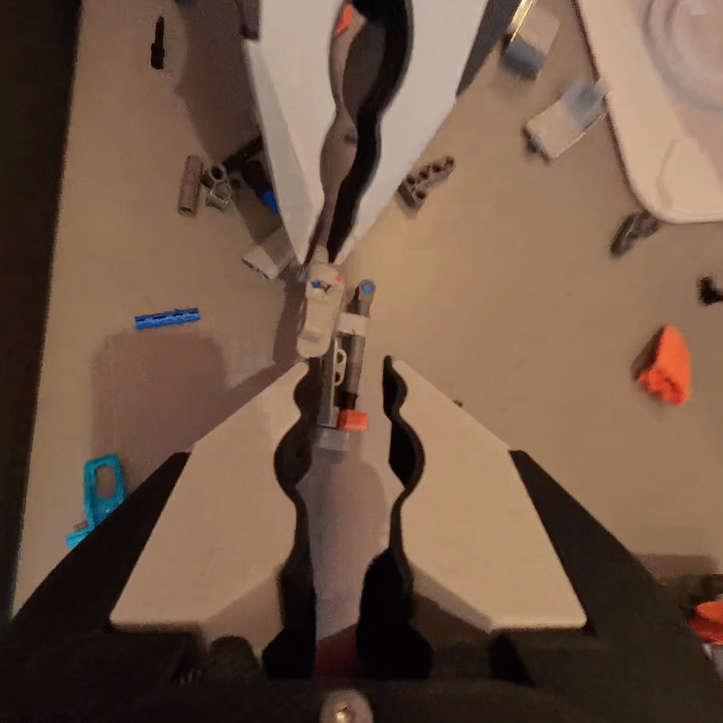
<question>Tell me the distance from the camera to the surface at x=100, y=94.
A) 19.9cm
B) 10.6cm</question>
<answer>A</answer>
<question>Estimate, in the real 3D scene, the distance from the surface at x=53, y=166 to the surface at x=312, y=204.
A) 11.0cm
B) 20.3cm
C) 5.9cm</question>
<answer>A</answer>
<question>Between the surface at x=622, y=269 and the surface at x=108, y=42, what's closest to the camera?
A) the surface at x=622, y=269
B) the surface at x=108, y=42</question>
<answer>B</answer>
